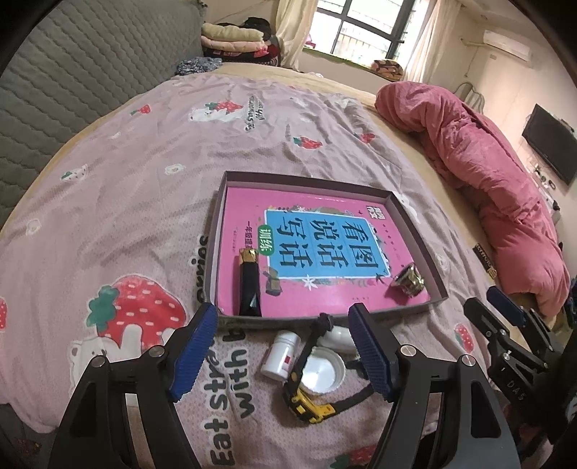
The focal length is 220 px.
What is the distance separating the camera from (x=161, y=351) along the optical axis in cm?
7.0

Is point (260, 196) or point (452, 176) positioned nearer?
point (260, 196)

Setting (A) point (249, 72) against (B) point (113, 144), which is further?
(A) point (249, 72)

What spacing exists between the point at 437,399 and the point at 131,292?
0.40m

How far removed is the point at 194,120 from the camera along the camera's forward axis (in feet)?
1.50

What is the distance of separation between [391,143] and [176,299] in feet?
2.27

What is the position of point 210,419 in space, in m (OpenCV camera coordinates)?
(-0.067, 0.157, 0.149)

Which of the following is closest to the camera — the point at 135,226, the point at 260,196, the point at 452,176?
the point at 135,226

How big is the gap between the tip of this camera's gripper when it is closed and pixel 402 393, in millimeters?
87

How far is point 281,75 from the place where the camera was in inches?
42.32

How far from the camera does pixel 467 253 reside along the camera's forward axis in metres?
0.37

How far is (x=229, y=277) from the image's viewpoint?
0.785ft

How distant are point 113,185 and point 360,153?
571 mm

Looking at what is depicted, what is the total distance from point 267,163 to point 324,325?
1.073 feet

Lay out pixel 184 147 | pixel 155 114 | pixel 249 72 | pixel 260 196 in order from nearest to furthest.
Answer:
pixel 260 196 < pixel 184 147 < pixel 155 114 < pixel 249 72

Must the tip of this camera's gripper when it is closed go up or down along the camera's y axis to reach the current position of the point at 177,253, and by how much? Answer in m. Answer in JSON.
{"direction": "up", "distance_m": 0.028}

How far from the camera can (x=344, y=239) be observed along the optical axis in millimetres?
312

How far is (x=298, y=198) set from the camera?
0.35 m

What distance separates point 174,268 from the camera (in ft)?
0.77

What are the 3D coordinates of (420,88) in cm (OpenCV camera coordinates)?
(58.8, -68.7, 64.6)

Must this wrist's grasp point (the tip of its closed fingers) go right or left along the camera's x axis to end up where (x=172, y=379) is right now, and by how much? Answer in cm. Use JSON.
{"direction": "left", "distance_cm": 3.9}

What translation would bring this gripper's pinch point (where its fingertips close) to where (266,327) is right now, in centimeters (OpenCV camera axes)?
(-1.8, 4.3, 7.5)

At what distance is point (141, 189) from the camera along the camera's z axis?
0.29 m

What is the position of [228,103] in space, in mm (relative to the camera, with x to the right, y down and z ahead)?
(-170, -431, 553)

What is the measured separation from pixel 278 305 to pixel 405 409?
0.626ft
